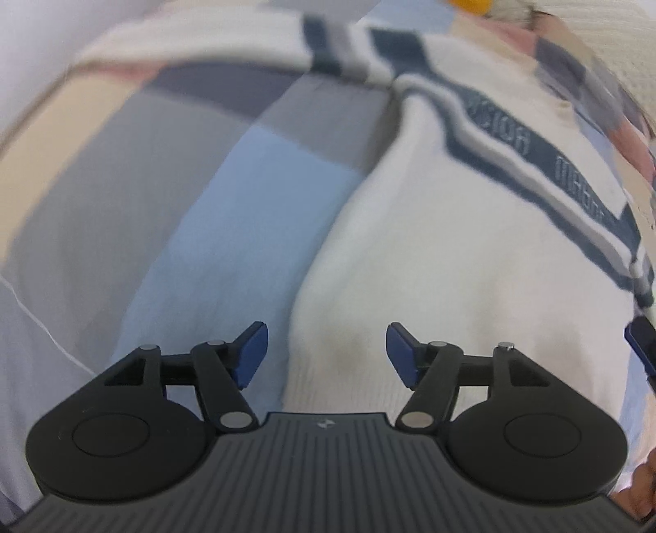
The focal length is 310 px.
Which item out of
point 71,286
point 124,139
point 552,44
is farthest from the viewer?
point 552,44

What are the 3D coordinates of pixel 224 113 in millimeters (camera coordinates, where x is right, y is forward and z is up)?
(-108, 280, 147)

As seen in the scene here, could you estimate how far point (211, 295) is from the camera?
8.30 inches

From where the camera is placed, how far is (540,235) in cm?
30.0

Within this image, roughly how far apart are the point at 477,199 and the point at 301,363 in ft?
0.765

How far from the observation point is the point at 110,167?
0.750 feet

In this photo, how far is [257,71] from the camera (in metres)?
0.316

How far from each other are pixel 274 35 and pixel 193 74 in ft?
0.386

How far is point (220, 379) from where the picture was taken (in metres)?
0.077

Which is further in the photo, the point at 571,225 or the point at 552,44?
the point at 552,44

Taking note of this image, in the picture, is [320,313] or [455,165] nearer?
[320,313]

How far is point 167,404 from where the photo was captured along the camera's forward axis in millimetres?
60

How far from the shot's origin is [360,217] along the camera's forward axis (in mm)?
254

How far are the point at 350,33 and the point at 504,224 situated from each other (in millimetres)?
335

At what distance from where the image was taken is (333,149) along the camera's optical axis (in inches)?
11.51

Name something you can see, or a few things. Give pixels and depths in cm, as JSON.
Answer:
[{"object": "bed", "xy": [185, 205], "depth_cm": 23.2}]

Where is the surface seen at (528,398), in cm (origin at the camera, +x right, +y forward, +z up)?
(5.0, 6.0, -3.6)

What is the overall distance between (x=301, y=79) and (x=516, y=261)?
0.319 meters
